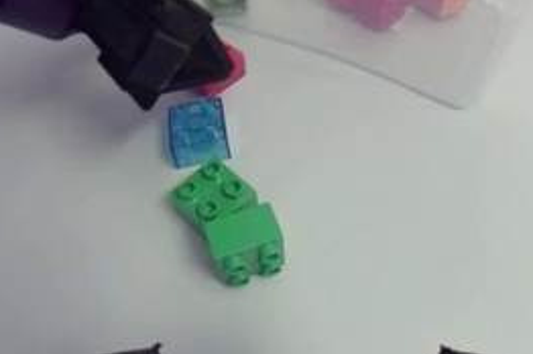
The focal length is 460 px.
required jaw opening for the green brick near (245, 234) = 0.03 m
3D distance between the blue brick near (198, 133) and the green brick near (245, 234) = 0.08 m
